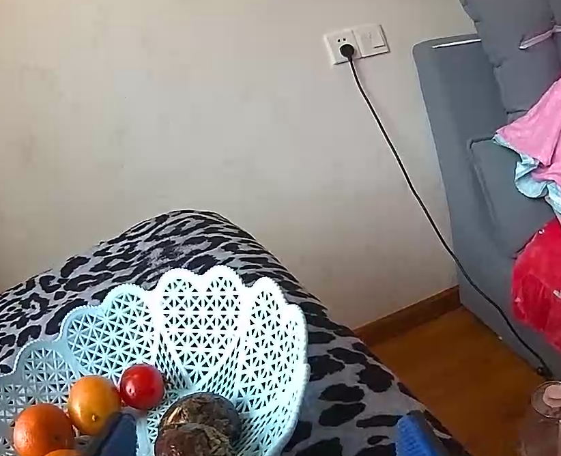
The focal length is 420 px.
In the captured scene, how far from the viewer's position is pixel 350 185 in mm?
1172

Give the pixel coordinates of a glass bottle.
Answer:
(551, 439)

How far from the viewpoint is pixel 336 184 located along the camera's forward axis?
3.813 feet

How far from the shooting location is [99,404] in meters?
0.211

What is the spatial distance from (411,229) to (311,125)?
0.438m

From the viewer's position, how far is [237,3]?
98.6 centimetres

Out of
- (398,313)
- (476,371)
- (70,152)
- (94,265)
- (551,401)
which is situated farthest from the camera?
(398,313)

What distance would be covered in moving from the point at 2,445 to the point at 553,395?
0.903 meters

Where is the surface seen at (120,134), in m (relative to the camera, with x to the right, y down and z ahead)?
(-0.398, -0.250, 1.000)

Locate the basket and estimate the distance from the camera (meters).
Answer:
(226, 300), 0.255 meters

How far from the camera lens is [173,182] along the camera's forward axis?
1060 millimetres

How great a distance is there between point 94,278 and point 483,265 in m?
1.050

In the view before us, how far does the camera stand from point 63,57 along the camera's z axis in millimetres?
913

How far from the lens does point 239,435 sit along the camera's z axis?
191mm

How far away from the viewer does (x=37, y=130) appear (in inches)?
37.01

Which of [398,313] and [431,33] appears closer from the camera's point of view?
[431,33]

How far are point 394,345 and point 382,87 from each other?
0.784 m

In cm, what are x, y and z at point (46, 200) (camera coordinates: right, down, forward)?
(-61.0, -9.7, 98.5)

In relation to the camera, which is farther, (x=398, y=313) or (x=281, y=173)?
(x=398, y=313)
